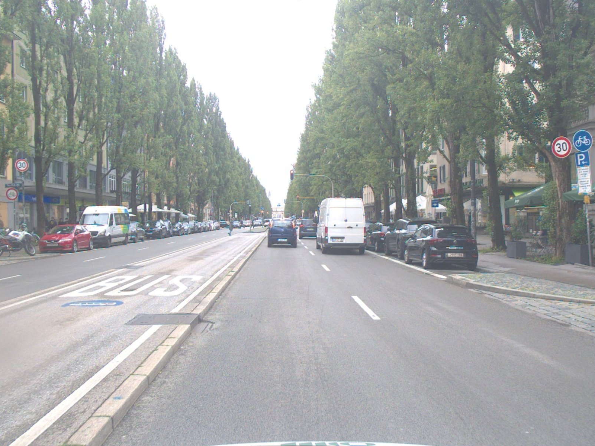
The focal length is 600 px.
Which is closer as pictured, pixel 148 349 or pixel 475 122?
pixel 148 349

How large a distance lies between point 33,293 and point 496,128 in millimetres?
17766

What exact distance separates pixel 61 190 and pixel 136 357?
53.7 meters

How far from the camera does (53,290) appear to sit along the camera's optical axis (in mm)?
12582

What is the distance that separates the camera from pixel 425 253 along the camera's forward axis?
1975 cm

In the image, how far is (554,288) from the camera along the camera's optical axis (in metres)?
12.6

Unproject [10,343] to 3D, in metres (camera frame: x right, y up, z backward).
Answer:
(-3.33, -1.33, -6.96)

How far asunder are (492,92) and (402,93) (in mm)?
12330

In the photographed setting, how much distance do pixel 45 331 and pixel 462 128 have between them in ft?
79.7

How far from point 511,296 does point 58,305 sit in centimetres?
861

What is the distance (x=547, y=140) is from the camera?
67.7 ft

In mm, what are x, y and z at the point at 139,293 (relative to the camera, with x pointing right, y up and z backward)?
(-3065, -1298, -11622)

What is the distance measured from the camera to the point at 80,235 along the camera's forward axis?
108 feet

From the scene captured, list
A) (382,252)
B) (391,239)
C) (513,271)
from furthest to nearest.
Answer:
(382,252)
(391,239)
(513,271)

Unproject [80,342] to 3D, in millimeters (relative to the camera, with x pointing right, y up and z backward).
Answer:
(-2527, -1325, -6982)

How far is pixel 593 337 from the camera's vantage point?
319 inches

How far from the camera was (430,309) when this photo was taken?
413 inches

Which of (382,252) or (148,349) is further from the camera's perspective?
(382,252)

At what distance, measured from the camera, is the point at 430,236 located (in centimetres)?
1972

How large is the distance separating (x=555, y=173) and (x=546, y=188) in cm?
61

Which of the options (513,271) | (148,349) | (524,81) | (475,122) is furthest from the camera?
(475,122)

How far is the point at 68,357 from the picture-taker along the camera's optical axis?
6244 mm

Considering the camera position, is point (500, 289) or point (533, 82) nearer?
point (500, 289)
